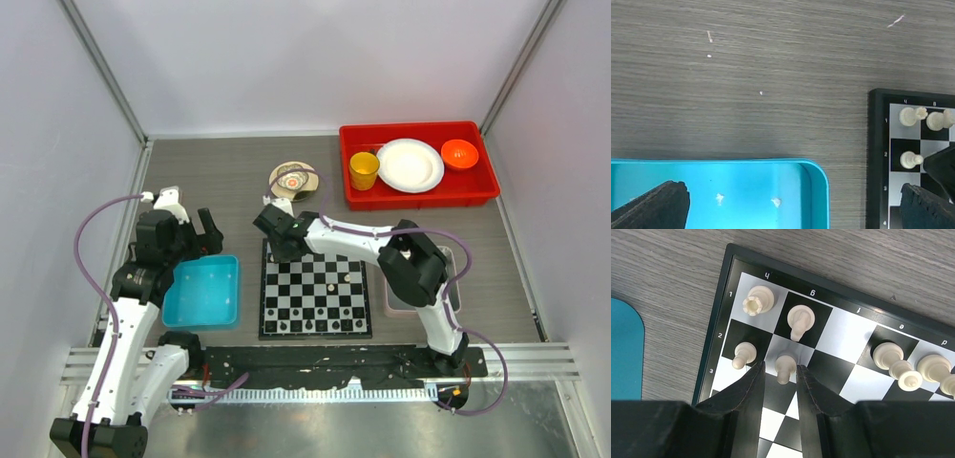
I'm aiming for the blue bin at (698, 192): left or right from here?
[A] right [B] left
[B]
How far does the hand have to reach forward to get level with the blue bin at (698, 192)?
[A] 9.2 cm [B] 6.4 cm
[A]
